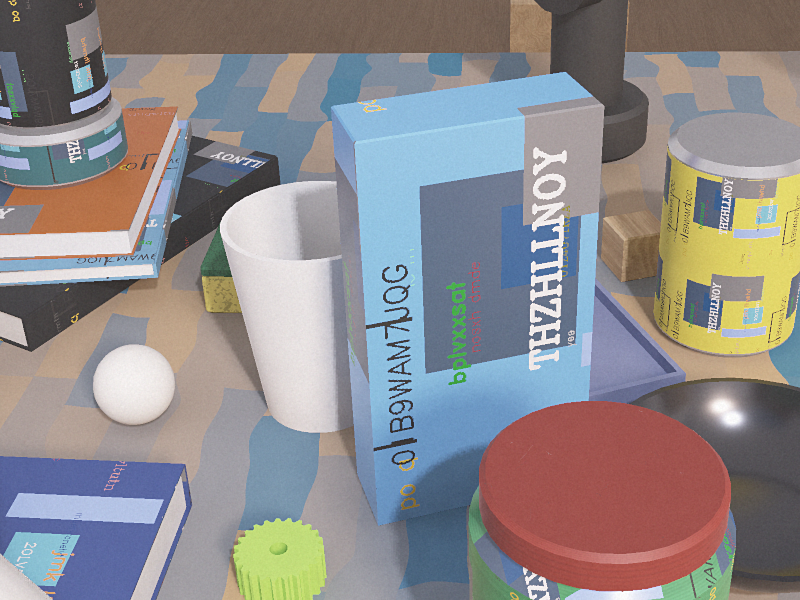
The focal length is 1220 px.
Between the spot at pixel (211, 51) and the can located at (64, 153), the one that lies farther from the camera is the spot at pixel (211, 51).
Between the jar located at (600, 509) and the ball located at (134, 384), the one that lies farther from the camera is the ball.
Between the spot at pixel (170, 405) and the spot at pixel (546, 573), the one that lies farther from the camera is the spot at pixel (170, 405).
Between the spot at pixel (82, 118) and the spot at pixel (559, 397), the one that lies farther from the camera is the spot at pixel (82, 118).
